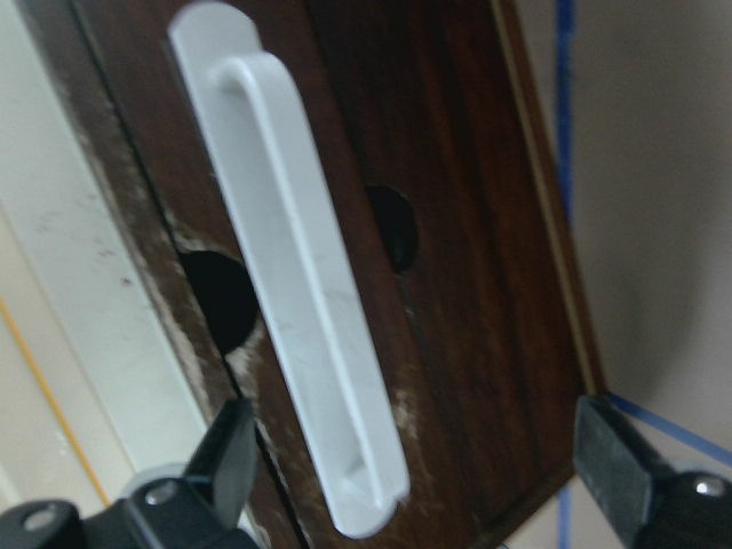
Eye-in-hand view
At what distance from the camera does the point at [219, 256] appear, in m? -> About 0.189 m
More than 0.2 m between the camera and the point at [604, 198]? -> Yes
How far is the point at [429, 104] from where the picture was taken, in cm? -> About 22.7 cm
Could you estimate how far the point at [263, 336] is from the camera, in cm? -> About 19.8 cm
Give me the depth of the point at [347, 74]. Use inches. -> About 8.2 in
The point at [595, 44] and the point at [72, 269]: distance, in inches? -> About 9.6 in
